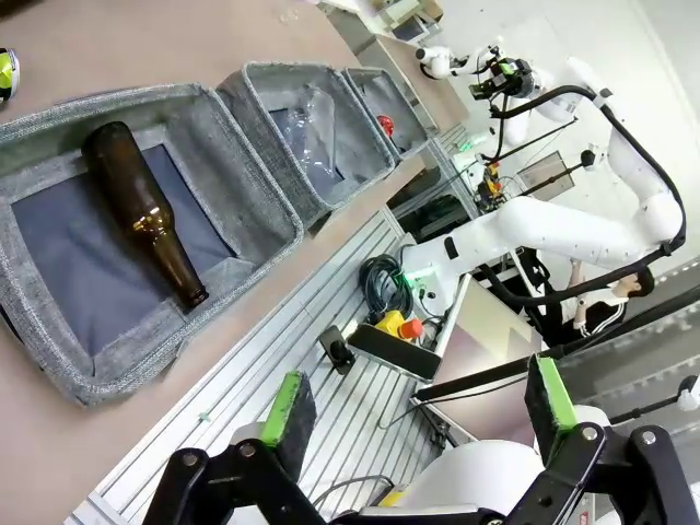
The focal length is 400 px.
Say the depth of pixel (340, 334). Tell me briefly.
758 millimetres from the camera.
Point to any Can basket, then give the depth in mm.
(400, 118), 957 millimetres
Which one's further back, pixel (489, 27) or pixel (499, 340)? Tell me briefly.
Pixel (489, 27), I'd say.
